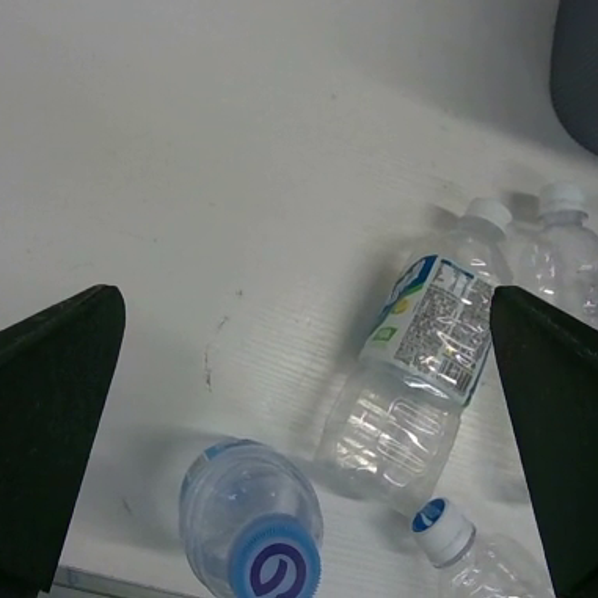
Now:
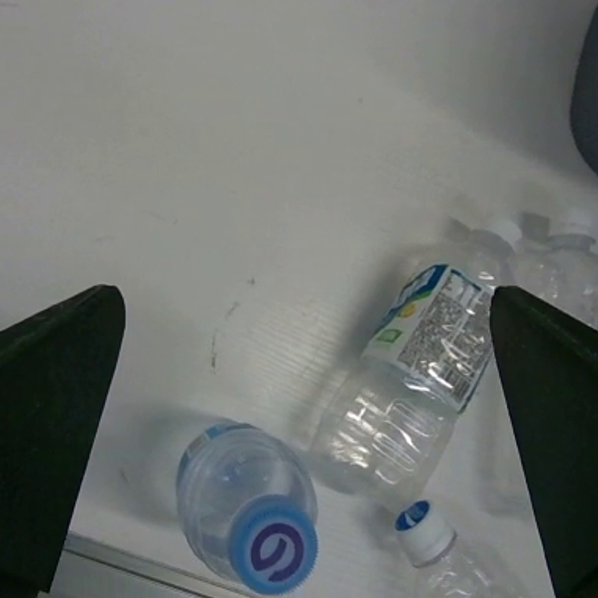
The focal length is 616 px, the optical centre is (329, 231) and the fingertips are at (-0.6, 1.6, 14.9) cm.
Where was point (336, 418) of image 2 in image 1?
[339, 424]
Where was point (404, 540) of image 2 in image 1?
[422, 541]
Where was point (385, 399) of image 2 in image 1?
[386, 399]
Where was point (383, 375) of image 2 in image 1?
[383, 375]
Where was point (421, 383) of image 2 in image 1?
[421, 380]
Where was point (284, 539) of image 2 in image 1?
[285, 559]
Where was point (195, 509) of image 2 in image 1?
[197, 531]
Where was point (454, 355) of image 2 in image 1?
[452, 347]
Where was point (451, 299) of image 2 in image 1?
[444, 289]
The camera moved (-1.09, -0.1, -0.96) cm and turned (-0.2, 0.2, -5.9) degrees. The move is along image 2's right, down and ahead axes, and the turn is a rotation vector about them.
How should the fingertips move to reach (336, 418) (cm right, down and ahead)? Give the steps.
Same point in image 1: (339, 424)
Lens distortion: small
With the camera's turn undone = (339, 424) rotated by (0.2, -0.2, 5.9) degrees = (317, 422)
Parallax in x = 317 − 336 = -19 px
Pixels from centre = 317 − 329 = -12 px
Depth = (focal length × move right − pixels from centre × move ahead) / parallax = (616 × (-1.09) − (-12) × (-0.96)) / (-19) = (-671.44 − 11.52) / (-19) = -682.96 / (-19) = 35.9 cm
Right of the camera = (x − centre x) × depth / focal length = (336 − 329) × 35.9 / 616 = 0.4 cm
Down from the camera = (y − centre y) × depth / focal length = (418 − 231) × 35.9 / 616 = 10.9 cm
From the fingertips = (right, down, depth) − fingertips = (0.4, 10.9, 35.9) − (-0.6, 1.6, 14.9) = (1.0, 9.3, 21.0) cm
Would the fingertips close on that exact spot? no
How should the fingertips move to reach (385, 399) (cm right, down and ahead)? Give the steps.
Same point in image 1: (386, 399)
Lens distortion: small
With the camera's turn undone = (386, 399) rotated by (0.2, -0.2, 5.9) degrees = (366, 402)
Parallax in x = 366 − 385 = -19 px
Pixels from centre = 366 − 329 = 37 px
Depth = (focal length × move right − pixels from centre × move ahead) / parallax = (616 × (-1.09) − 37 × (-0.96)) / (-19) = (-671.44 − (-35.52)) / (-19) = -635.92 / (-19) = 33.5 cm
Right of the camera = (x − centre x) × depth / focal length = (385 − 329) × 33.5 / 616 = 3.0 cm
Down from the camera = (y − centre y) × depth / focal length = (399 − 231) × 33.5 / 616 = 9.1 cm
From the fingertips = (right, down, depth) − fingertips = (3.0, 9.1, 33.5) − (-0.6, 1.6, 14.9) = (3.6, 7.5, 18.6) cm
Would the fingertips close on that exact spot? no
